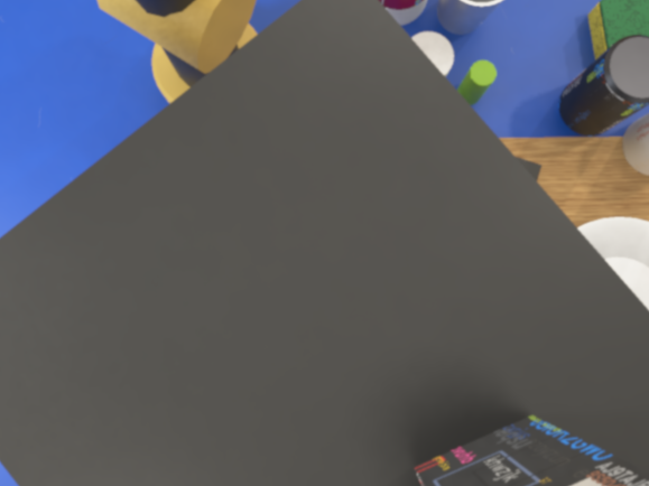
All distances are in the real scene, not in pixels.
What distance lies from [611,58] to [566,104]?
0.318 feet

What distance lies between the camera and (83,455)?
29.3cm

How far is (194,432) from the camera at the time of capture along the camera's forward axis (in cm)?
29.5

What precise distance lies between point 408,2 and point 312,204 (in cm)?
44.8

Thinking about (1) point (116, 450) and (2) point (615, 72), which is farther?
(2) point (615, 72)

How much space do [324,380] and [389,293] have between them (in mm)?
49

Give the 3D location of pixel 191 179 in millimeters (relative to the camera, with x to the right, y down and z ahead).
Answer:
(-62, -30, 307)

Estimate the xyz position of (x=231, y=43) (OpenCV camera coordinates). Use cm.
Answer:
(-8.2, -17.6, 57.7)

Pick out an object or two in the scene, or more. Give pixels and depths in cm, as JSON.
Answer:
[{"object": "can", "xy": [617, 85], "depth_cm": 60.2}, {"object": "cylinder", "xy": [478, 81], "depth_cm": 66.0}]

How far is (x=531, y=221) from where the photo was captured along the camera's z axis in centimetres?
30.6

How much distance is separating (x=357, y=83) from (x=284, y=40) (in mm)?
41

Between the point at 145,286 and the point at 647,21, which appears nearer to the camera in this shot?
the point at 145,286

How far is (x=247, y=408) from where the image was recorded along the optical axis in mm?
296

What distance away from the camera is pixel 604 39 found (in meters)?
0.70

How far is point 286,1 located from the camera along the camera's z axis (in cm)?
73.4

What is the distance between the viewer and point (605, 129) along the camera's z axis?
69.4cm

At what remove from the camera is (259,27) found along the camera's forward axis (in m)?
0.73

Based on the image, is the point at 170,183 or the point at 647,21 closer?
the point at 170,183
